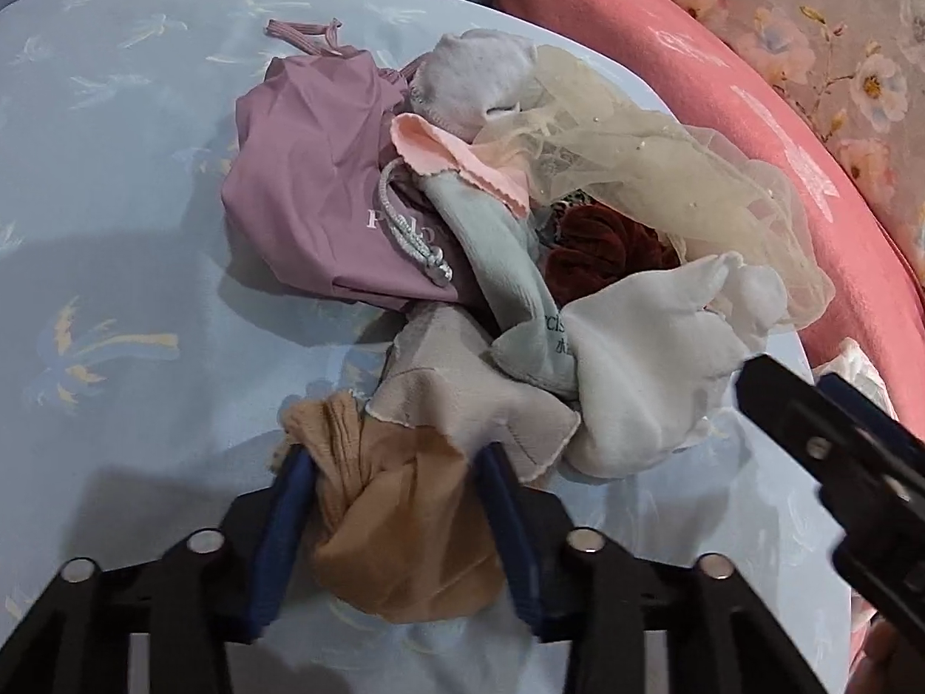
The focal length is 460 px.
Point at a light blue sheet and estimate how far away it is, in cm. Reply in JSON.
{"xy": [45, 356], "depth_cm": 11.5}
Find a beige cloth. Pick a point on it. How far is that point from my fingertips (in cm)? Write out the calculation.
Where the fingertips would meet: at (397, 456), depth ≈ 13.1 cm
Beige cloth: at (407, 550), depth ≈ 9.8 cm
Ahead = object depth - fingertip depth = 9.8 - 13.1 = -3.3 cm
Right of the fingertips ≈ 0.2 cm
Down from the fingertips ≈ 1.5 cm
Distance = √(ahead² + right² + down²) = √((-3.3)² + 0.2² + 1.5²) = 3.6 cm
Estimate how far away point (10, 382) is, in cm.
10.7
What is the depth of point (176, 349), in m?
0.13
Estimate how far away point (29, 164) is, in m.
0.14
